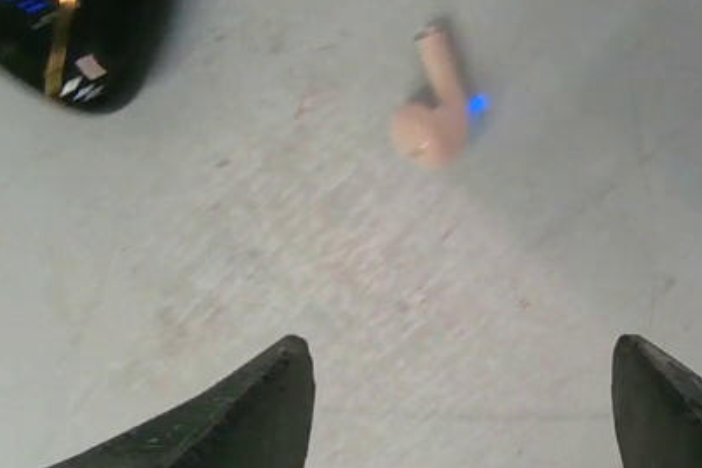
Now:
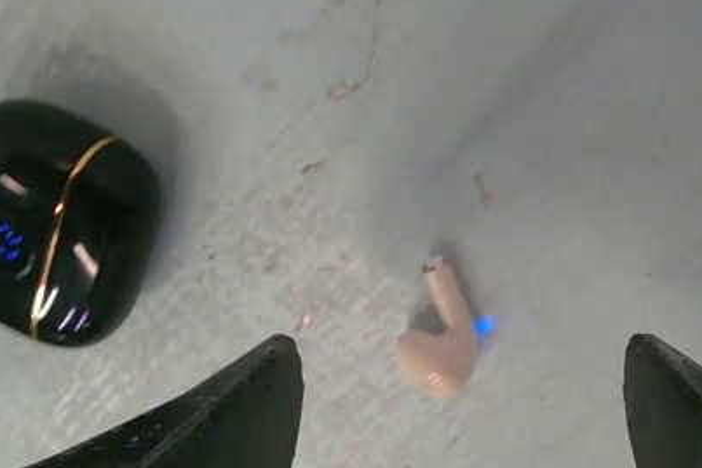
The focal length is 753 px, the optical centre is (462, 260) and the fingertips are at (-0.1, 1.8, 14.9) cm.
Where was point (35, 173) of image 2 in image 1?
out of view
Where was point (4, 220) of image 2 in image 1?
out of view
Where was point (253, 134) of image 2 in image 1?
out of view
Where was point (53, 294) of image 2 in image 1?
[70, 77]
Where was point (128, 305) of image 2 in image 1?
[140, 82]
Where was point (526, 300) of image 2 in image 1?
[518, 75]
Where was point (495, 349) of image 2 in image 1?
[486, 130]
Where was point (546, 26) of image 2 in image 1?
out of view
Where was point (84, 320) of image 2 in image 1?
[98, 91]
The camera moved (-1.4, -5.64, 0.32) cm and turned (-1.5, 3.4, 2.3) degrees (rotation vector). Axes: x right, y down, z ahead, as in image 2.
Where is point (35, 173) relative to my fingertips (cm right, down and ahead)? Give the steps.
Match in image 1: out of view, so can't triangulate
Depth by eye ≈ 14.9 cm
Right of the camera = (x - centre x) · depth / focal length = (35 - 462) · 14.9 / 753 = -8.4 cm
Down from the camera = (y - centre y) · depth / focal length = (173 - 260) · 14.9 / 753 = -1.7 cm
Offset = (right, down, depth) - fingertips = (-8.4, -1.7, 14.9) - (-0.1, 1.8, 14.9) = (-8.3, -3.5, 0.0) cm
Would the fingertips close on that exact spot? no
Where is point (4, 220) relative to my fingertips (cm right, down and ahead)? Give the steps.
Match in image 1: out of view, so can't triangulate
Depth by eye ≈ 15.3 cm
Right of the camera = (x - centre x) · depth / focal length = (4 - 462) · 15.3 / 753 = -9.3 cm
Down from the camera = (y - centre y) · depth / focal length = (220 - 260) · 15.3 / 753 = -0.8 cm
Offset = (right, down, depth) - fingertips = (-9.3, -0.8, 15.3) - (-0.1, 1.8, 14.9) = (-9.2, -2.6, 0.4) cm
Would the fingertips close on that exact spot? no
